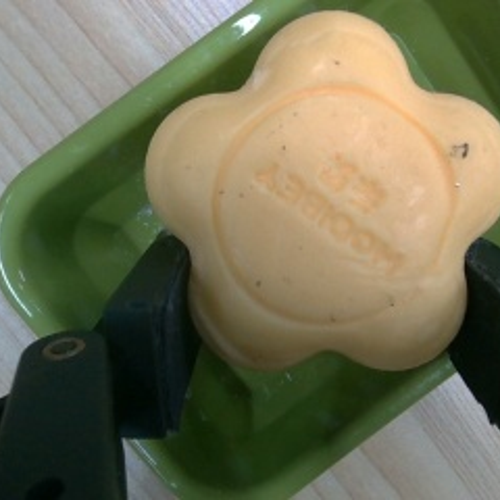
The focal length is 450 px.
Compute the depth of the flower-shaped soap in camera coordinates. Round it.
The flower-shaped soap sits about 3 inches away.
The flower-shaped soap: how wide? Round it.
Roughly 2 inches.
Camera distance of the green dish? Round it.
Roughly 4 inches.
